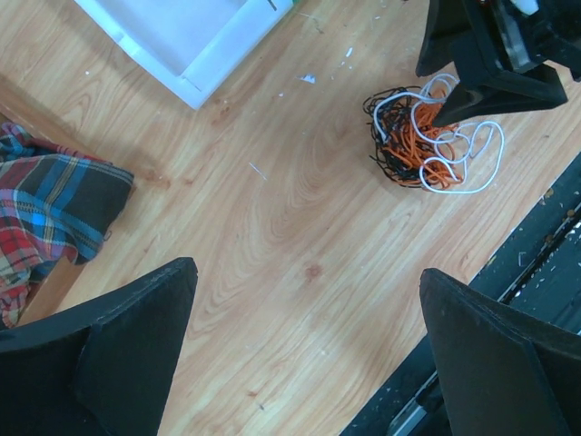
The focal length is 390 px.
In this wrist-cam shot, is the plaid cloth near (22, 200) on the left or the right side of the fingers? The plaid cloth near (22, 200)? left.
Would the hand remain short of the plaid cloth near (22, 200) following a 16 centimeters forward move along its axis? no
